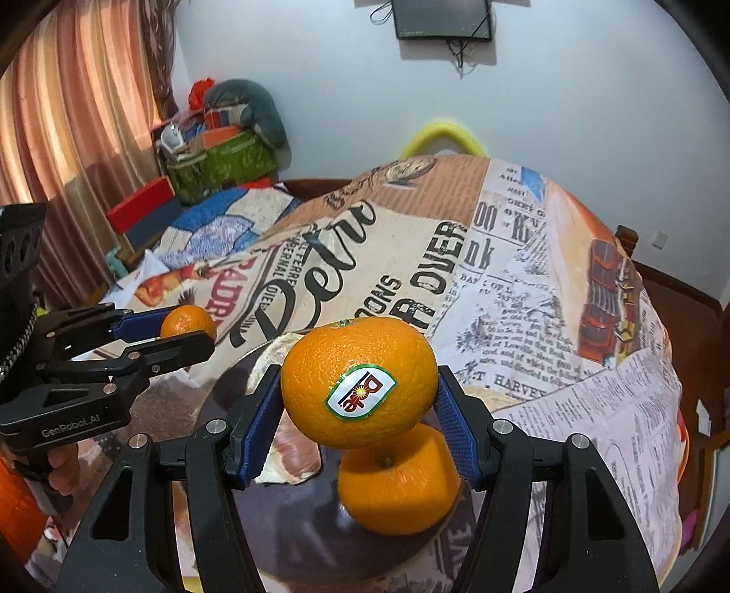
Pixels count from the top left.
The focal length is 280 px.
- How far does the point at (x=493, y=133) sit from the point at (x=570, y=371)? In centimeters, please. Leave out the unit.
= 119.0
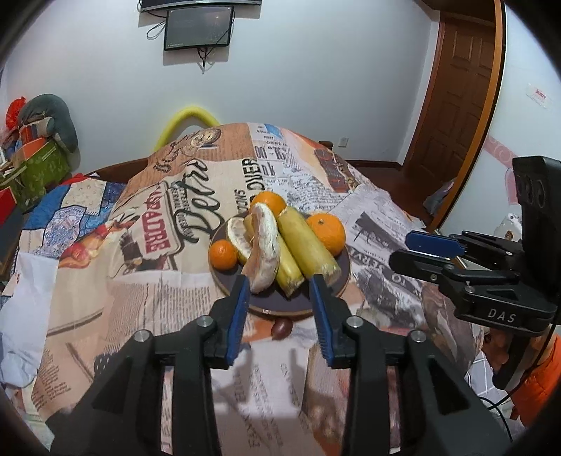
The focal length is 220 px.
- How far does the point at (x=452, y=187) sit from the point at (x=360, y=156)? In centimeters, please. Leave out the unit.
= 106.9
